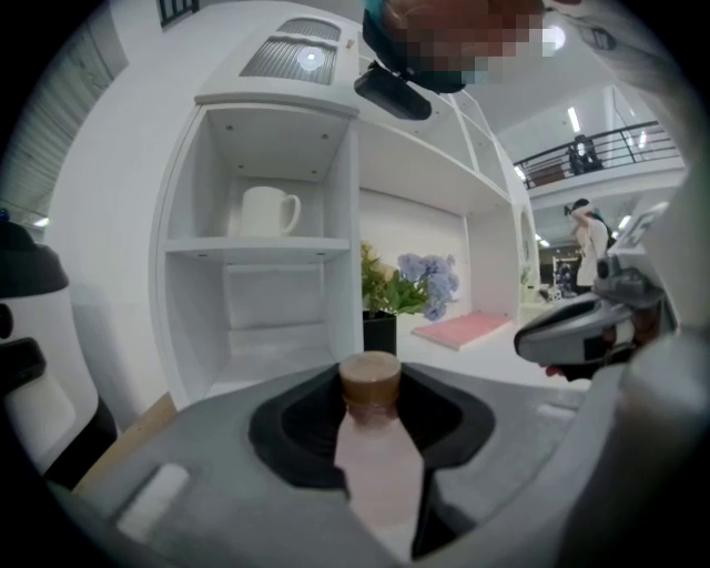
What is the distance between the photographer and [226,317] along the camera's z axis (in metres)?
0.336

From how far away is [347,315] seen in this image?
0.259 meters

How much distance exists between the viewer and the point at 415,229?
592mm

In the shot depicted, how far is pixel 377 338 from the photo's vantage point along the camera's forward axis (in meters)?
0.333

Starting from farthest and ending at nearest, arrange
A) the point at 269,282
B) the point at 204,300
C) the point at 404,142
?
the point at 269,282, the point at 404,142, the point at 204,300

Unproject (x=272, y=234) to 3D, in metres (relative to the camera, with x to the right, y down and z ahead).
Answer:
(-0.130, -0.072, 0.227)

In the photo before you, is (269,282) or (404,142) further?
(269,282)

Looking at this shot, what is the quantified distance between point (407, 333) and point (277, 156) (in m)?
0.634

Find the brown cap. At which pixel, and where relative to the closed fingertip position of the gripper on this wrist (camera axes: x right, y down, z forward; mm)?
(371, 382), offset (-2, 1, -27)

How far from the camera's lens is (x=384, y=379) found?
3.32 inches

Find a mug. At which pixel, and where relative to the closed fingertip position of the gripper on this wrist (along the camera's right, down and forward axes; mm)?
(265, 210), offset (-149, -163, 111)

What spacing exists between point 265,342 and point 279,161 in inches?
17.42

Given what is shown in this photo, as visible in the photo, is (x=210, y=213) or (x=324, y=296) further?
(x=324, y=296)

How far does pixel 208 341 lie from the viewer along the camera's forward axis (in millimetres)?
234

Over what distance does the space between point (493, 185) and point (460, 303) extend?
1.666ft

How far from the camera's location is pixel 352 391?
0.087 metres

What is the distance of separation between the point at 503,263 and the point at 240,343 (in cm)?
97.0

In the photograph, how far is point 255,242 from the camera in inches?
7.26

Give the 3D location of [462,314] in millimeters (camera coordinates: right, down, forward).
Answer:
(481, 149, 707)

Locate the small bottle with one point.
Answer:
(373, 444)
